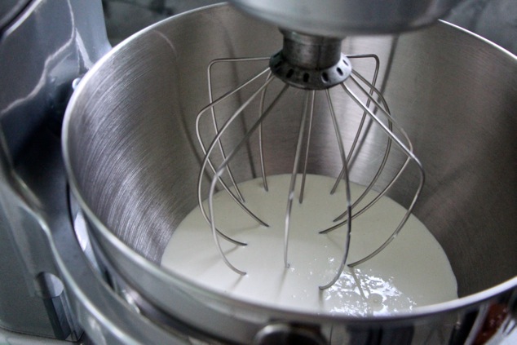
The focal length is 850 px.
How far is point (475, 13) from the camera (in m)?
0.436
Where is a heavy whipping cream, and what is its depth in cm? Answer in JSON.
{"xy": [313, 253], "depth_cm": 41.0}
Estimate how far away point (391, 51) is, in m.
0.413
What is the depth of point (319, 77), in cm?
31.5
